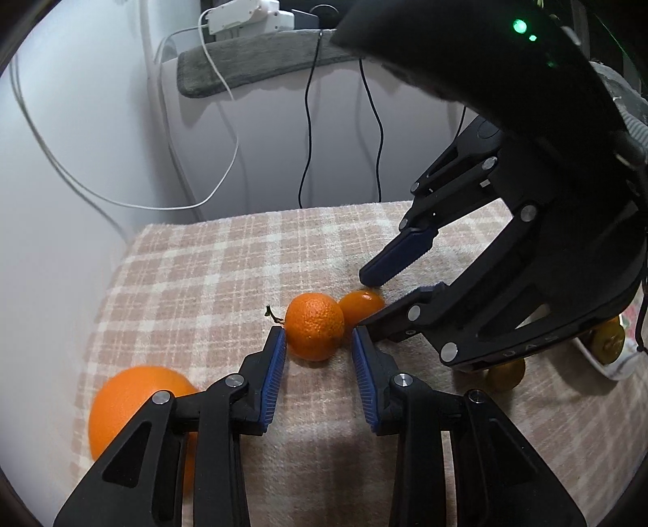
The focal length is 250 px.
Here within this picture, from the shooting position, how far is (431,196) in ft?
0.401

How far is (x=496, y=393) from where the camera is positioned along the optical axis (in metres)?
0.109

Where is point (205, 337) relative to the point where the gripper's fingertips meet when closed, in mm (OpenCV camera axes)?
(-74, 10, 16)

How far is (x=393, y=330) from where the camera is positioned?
11.3cm

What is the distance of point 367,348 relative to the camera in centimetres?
10.1

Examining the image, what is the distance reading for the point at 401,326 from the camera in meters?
0.108

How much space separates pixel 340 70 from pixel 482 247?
300 mm

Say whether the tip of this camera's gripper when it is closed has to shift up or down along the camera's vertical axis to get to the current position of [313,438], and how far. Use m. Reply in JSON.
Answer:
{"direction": "down", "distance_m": 0.051}

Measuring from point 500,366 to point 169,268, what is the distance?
254 mm

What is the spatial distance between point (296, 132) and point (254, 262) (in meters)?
0.255

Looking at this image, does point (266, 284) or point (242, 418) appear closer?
point (242, 418)

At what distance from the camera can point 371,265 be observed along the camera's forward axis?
0.150 metres

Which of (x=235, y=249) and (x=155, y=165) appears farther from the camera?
(x=155, y=165)

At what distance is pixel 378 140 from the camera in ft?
1.192

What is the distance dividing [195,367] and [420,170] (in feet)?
1.493

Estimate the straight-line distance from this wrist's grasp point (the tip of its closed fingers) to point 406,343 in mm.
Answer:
55

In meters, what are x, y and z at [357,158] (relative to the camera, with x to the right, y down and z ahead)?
(0.065, -0.187, 0.385)

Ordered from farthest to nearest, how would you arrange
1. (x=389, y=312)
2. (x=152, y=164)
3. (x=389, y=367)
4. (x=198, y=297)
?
(x=152, y=164) → (x=198, y=297) → (x=389, y=312) → (x=389, y=367)

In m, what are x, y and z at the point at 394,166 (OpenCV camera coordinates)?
(0.135, -0.183, 0.401)

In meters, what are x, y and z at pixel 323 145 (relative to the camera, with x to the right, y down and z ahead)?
(0.008, -0.198, 0.362)

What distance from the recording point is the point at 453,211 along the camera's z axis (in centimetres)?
11.4

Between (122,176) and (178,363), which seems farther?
(122,176)

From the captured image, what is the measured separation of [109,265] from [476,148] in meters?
0.309

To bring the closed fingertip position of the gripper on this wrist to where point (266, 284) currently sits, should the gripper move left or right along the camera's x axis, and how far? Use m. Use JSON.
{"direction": "left", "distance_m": 0.037}

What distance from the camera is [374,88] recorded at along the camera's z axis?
0.296m

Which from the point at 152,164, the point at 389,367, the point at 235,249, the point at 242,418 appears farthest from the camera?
the point at 152,164

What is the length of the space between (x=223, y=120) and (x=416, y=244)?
336mm
